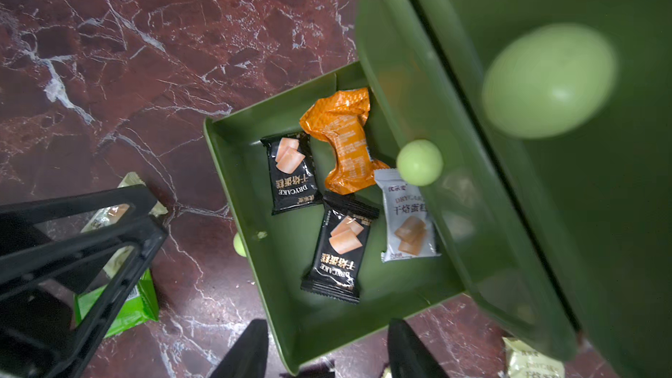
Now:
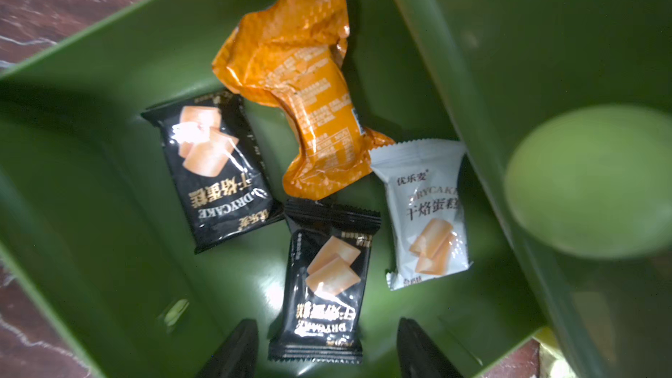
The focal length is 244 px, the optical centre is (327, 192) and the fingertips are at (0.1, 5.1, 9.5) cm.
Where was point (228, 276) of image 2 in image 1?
[286, 232]
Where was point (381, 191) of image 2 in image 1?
[380, 196]
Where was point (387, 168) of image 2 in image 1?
[383, 181]
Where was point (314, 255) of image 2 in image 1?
[336, 225]
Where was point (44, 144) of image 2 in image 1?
[224, 147]
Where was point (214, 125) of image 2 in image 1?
[295, 148]
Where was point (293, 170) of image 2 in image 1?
[330, 176]
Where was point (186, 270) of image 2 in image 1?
[266, 221]
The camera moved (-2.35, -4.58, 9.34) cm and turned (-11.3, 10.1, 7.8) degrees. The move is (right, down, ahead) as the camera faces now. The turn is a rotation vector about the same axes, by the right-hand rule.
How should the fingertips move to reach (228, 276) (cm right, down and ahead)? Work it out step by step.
Match in image 1: (286, 232)
Lens distortion: small
Corrected for the turn = (286, 232) rotated by (11.3, -10.1, -7.8) degrees = (244, 193)
Disparity in y = 193 - 276 = -83 px
Pixels from centre = 193 - 192 = 1 px
Depth = (focal length · move down - pixels from centre · move ahead) / disparity = (244 · (-4.58) - 1 · 9.34) / (-83) = (-1117.52 - 9.34) / (-83) = -1126.86 / (-83) = 13.6 cm
Right of the camera ≈ -5.5 cm
Down from the camera ≈ 4.4 cm
Offset = (right, down, depth) - fingertips = (-5.5, 4.4, 13.6) - (0.1, 5.1, 9.5) = (-5.6, -0.7, 4.1) cm
Is that point where the fingertips would close? no
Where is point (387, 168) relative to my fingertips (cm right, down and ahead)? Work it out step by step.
Match in image 1: (383, 181)
Lens distortion: small
Corrected for the turn = (383, 181) rotated by (11.3, -10.1, -7.8) degrees = (335, 128)
Disparity in x = 335 - 387 = -52 px
Pixels from centre = 335 - 327 = 8 px
Depth = (focal length · move right - pixels from centre · move ahead) / disparity = (244 · (-2.35) - 8 · 9.34) / (-52) = (-573.4 - 74.72) / (-52) = -648.12 / (-52) = 12.5 cm
Right of the camera = (x - centre x) · depth / focal length = (387 - 327) · 12.5 / 244 = 3.1 cm
Down from the camera = (y - centre y) · depth / focal length = (168 - 192) · 12.5 / 244 = -1.2 cm
Offset = (right, down, depth) - fingertips = (3.1, -1.2, 12.5) - (0.1, 5.1, 9.5) = (3.0, -6.3, 3.0) cm
Is that point where the fingertips would close? no
